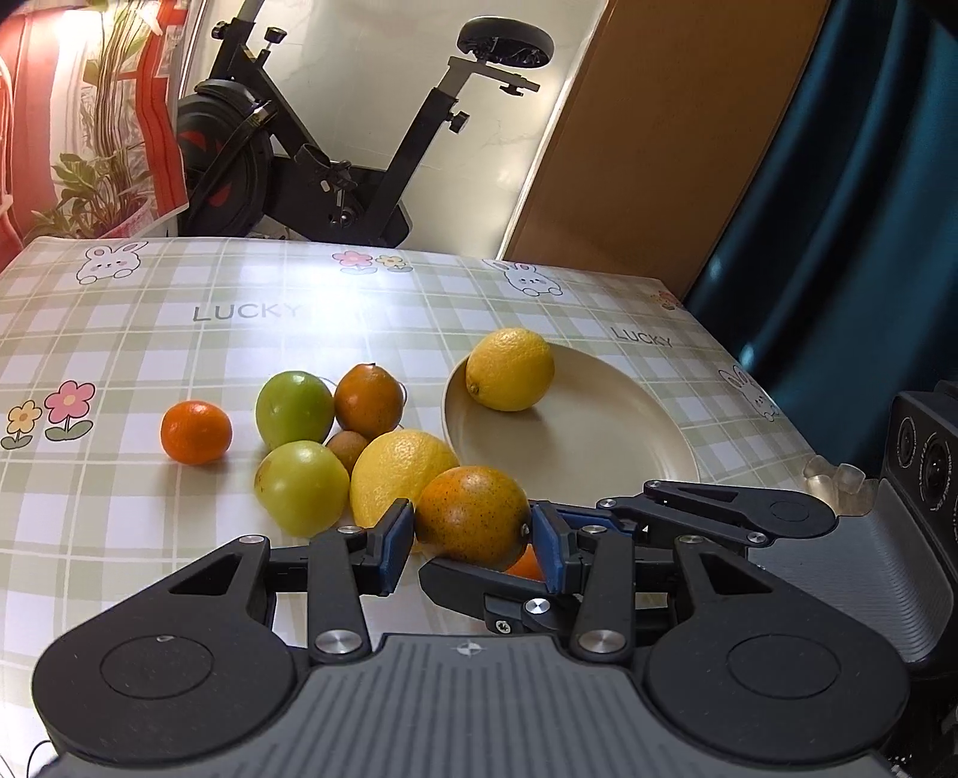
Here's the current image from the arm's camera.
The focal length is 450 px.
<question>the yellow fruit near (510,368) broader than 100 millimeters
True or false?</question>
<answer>false</answer>
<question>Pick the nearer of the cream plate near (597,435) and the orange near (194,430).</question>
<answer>The orange.</answer>
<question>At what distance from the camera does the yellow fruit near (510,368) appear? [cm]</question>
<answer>Roughly 28.3 centimeters from the viewpoint.</answer>
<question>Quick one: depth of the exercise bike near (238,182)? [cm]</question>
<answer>Maybe 94.0 centimeters.</answer>
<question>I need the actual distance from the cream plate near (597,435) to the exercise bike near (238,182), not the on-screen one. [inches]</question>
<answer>About 43.4 inches.</answer>
